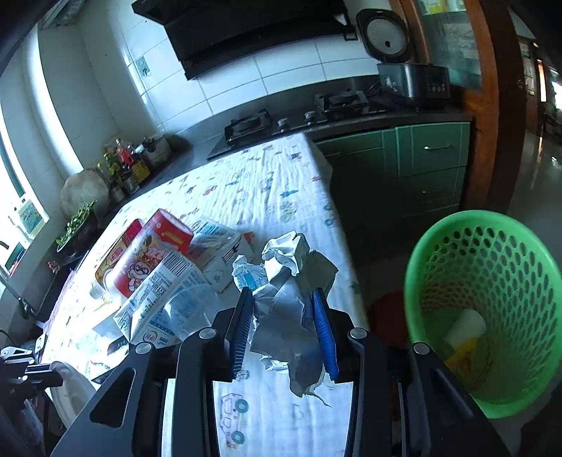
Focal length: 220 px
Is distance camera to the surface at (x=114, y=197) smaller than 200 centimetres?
Yes

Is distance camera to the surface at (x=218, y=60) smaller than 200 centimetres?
Yes

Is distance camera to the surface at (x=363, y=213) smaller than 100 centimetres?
Yes

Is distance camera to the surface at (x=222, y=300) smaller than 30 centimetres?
Yes

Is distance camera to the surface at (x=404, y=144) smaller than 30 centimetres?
No

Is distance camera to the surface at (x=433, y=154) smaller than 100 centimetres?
Yes

